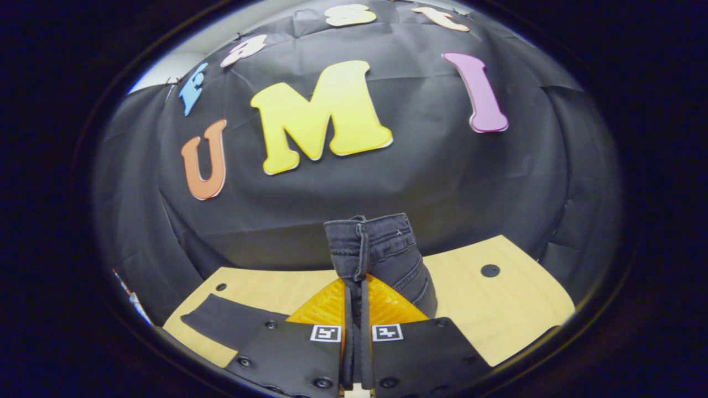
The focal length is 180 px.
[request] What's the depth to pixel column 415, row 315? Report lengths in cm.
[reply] 7.1
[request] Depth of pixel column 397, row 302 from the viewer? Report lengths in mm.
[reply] 86
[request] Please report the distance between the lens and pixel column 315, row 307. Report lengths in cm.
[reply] 8.3
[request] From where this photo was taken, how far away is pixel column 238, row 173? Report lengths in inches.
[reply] 19.6
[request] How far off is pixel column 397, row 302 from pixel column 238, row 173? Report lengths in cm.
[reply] 61.2
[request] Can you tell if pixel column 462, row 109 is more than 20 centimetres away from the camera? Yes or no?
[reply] Yes.
